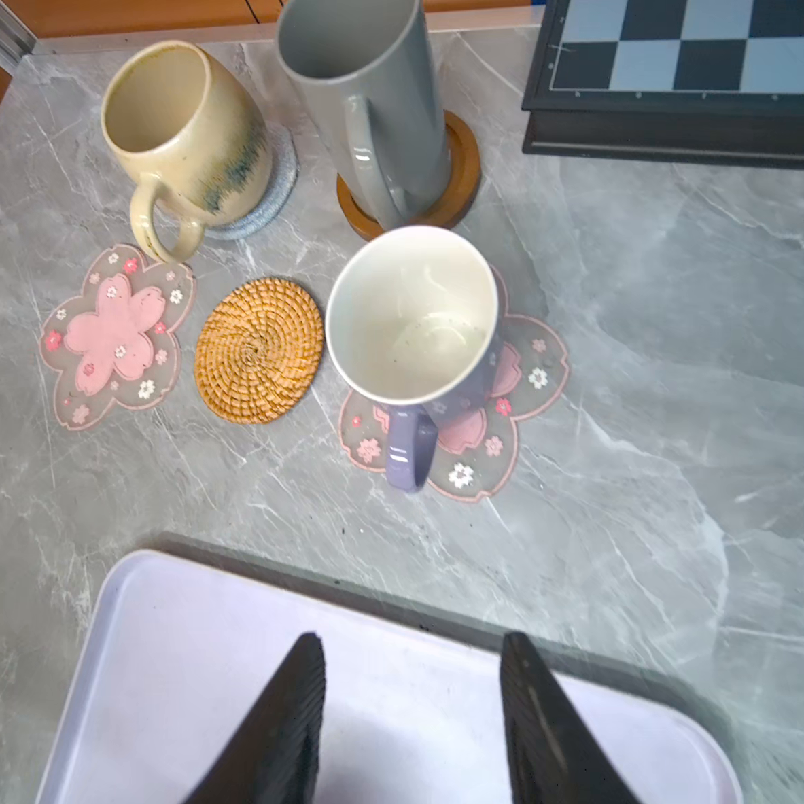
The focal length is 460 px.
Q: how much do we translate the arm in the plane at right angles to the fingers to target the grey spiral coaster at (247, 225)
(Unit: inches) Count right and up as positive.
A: [-5.4, 1.5]
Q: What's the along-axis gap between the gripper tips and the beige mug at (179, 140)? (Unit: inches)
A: 10.2
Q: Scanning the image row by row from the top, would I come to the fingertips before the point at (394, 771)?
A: yes
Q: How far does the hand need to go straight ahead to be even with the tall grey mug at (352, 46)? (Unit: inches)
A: 10.3
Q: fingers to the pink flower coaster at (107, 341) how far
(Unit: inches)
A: 15.6
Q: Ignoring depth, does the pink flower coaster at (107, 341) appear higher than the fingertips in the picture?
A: yes
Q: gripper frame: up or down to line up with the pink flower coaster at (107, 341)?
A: down
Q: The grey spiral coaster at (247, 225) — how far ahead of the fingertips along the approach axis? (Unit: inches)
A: 12.9
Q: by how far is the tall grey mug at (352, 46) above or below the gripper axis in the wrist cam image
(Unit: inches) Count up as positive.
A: 5.5
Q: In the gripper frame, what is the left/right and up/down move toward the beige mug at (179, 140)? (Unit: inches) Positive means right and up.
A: [-5.8, 3.7]
